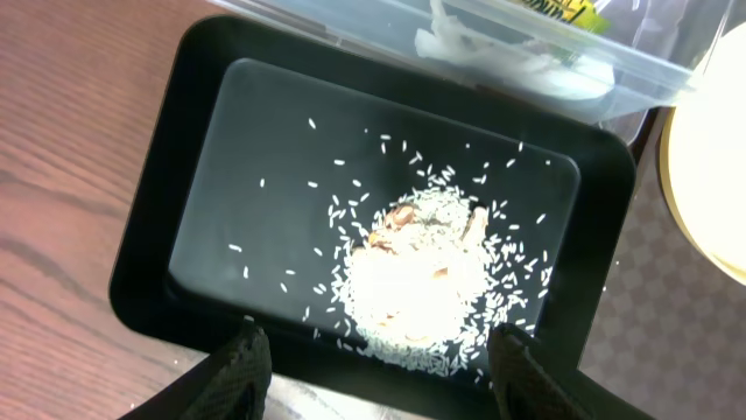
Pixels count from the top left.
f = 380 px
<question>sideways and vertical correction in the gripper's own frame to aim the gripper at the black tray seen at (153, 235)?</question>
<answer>136 mm to the left / 43 mm down</answer>
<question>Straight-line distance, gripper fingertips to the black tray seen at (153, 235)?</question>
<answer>approximately 193 mm</answer>
